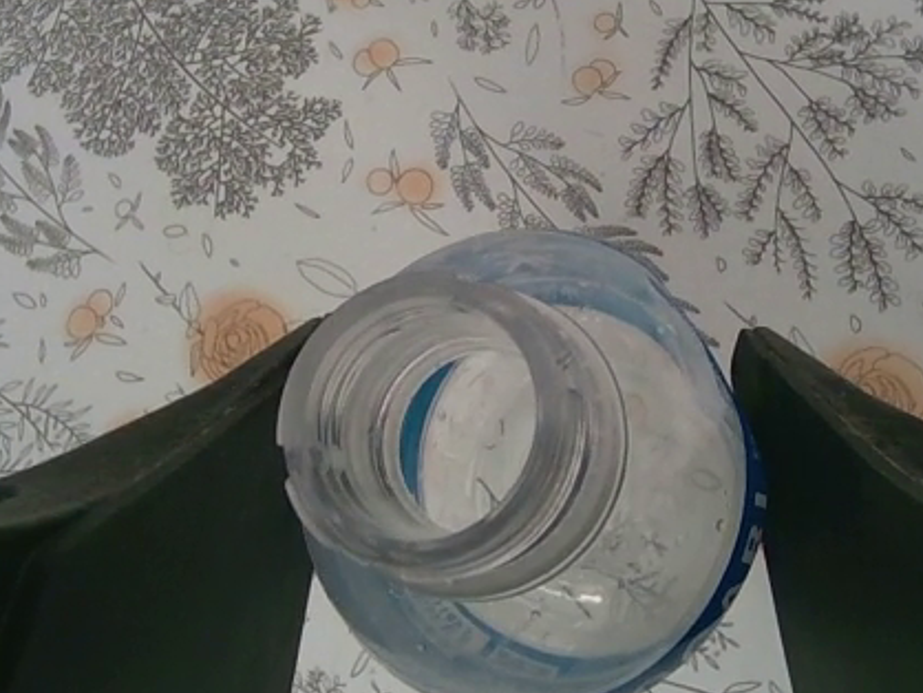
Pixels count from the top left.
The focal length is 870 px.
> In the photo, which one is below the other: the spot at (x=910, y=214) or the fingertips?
the fingertips
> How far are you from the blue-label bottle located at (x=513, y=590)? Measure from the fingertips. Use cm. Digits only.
6.0
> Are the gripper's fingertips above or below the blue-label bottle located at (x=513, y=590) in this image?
above
